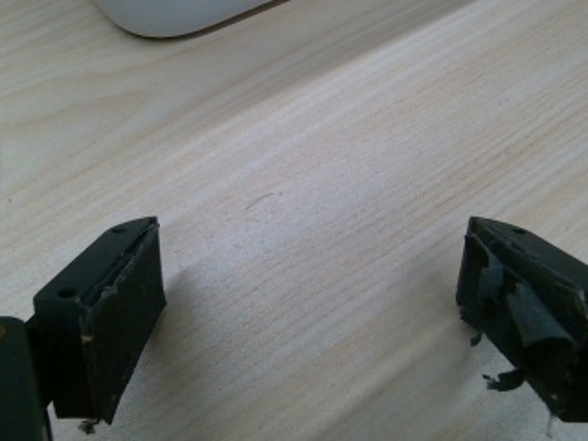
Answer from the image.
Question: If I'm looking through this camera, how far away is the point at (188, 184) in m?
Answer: 0.12m

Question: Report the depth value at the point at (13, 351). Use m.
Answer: 0.05m

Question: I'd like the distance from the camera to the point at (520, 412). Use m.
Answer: 0.09m

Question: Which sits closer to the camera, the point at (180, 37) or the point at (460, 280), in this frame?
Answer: the point at (460, 280)

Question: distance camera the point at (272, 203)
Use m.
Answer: 0.12m

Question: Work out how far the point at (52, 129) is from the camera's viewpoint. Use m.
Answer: 0.13m

